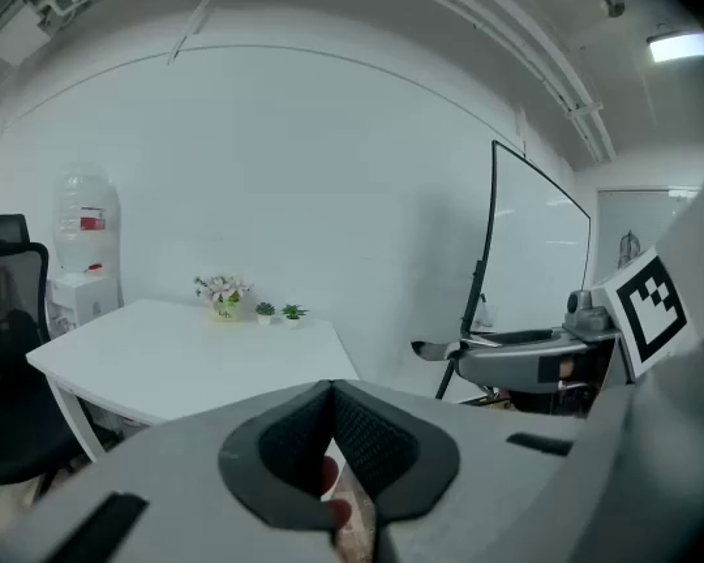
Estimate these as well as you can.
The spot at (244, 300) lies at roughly 82.2 cm from the camera.
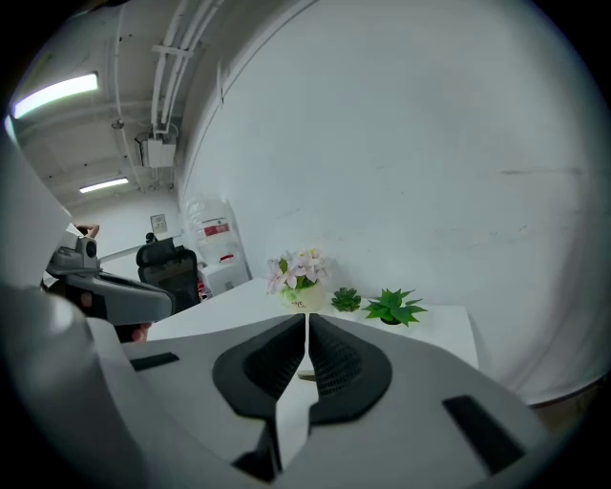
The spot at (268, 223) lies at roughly 71.0 cm from the camera.
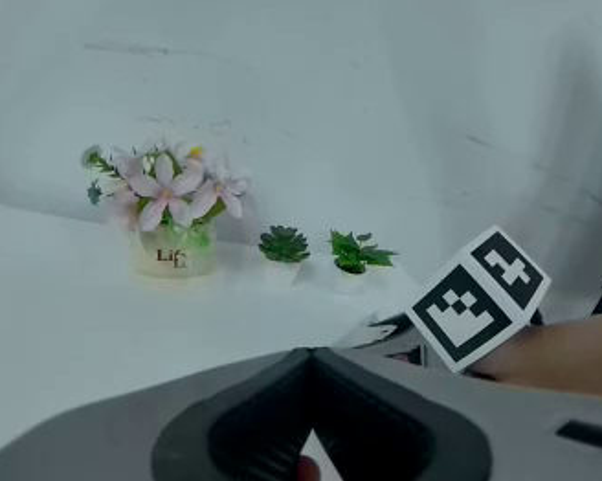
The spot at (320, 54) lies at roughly 42.8 cm from the camera.
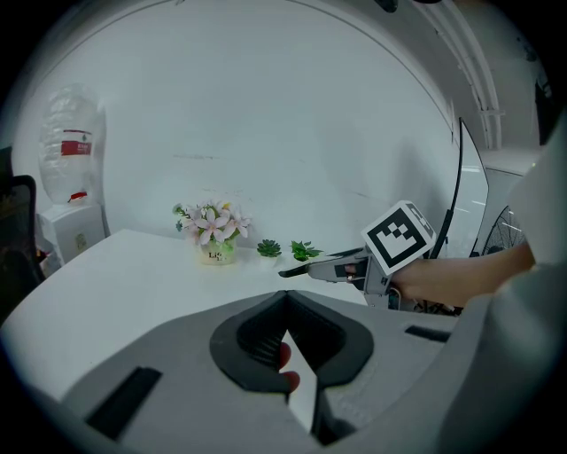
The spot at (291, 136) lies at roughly 45.5 cm from the camera.
